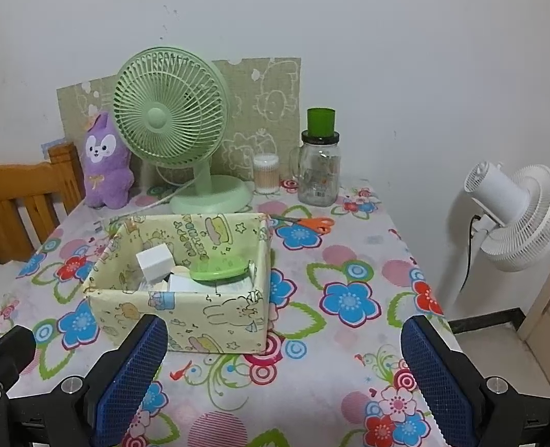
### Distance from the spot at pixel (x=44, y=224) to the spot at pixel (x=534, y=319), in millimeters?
About 1857 millimeters

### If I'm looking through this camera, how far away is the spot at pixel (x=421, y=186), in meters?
About 0.773 meters

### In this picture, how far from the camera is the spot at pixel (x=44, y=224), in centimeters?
About 75.5 centimeters

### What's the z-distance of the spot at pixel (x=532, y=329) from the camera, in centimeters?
About 97.9 centimeters

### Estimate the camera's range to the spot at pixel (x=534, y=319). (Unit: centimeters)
About 97.7 centimeters

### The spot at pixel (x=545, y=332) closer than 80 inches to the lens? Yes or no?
Yes

